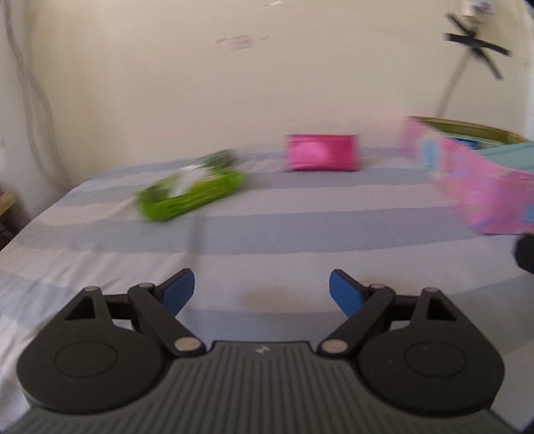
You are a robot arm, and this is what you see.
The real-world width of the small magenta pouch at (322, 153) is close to 5.0 centimeters.
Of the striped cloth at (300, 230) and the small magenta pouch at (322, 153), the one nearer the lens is the striped cloth.
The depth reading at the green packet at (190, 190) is 26.3 centimeters.
